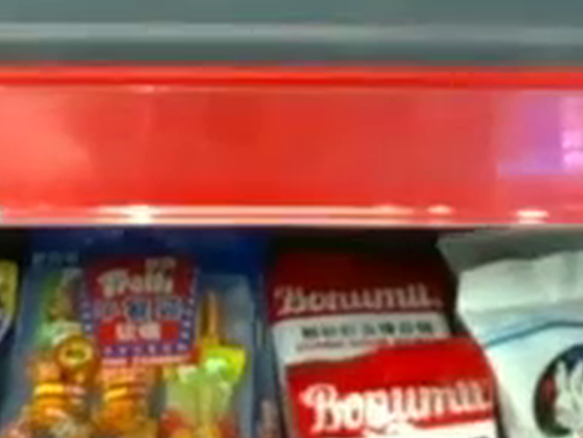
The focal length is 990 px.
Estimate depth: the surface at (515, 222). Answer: Looks like 25.9 centimeters.
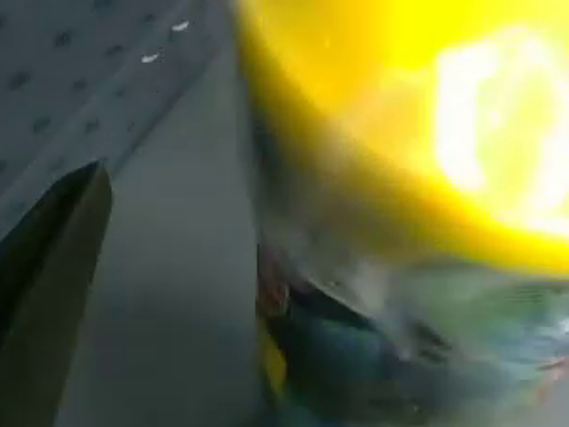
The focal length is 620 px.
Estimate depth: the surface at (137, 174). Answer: Looks like 31.3 centimeters.
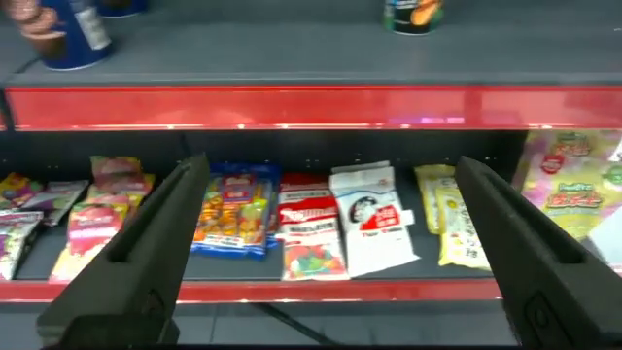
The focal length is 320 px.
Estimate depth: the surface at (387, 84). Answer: Looks like 29.4 centimeters.
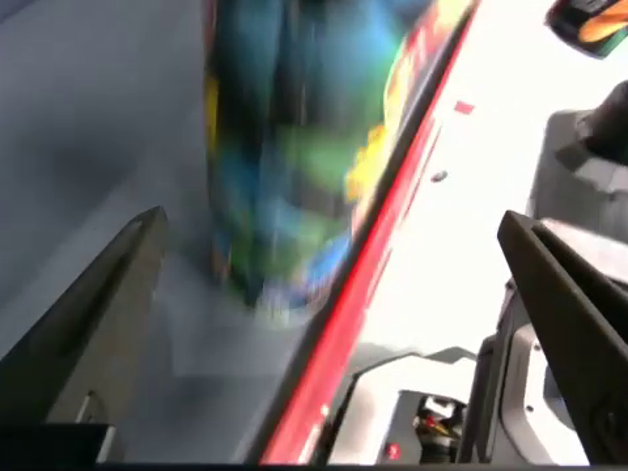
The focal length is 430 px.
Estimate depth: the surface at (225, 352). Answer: Looks like 21.0 centimeters.
